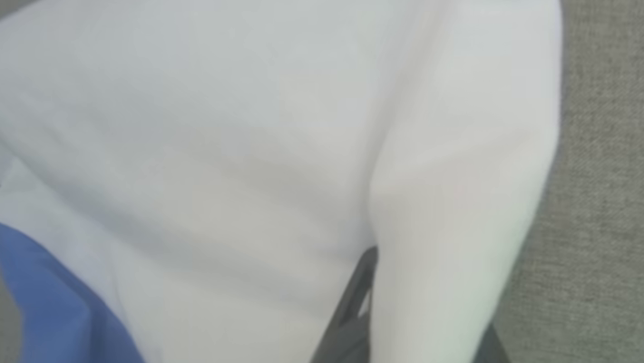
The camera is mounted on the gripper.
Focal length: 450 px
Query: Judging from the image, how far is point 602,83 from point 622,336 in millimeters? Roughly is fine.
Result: 71 mm
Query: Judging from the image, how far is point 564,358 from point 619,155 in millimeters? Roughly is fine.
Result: 58 mm
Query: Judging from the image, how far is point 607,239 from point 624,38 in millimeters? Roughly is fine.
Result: 59 mm
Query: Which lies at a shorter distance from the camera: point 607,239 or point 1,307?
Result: point 607,239
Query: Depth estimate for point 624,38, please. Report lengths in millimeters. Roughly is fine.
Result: 121 mm
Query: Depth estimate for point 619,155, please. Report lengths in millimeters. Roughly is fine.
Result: 114 mm
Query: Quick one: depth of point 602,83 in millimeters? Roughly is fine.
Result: 120 mm
